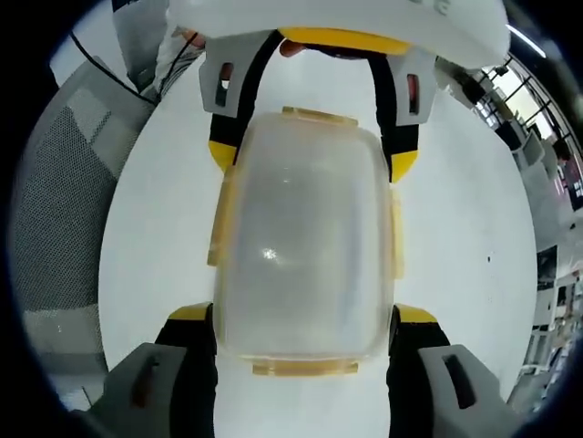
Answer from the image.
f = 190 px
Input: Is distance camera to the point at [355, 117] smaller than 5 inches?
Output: No.
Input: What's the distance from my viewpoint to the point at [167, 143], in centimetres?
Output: It's roughly 19.2 centimetres from the lens.
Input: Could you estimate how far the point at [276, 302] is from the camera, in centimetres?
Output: Maybe 13.3 centimetres.
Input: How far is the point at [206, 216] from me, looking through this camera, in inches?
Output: I'd say 7.0 inches.
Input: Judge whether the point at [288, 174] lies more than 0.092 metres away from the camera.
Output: Yes.
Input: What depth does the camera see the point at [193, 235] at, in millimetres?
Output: 170 millimetres from the camera.
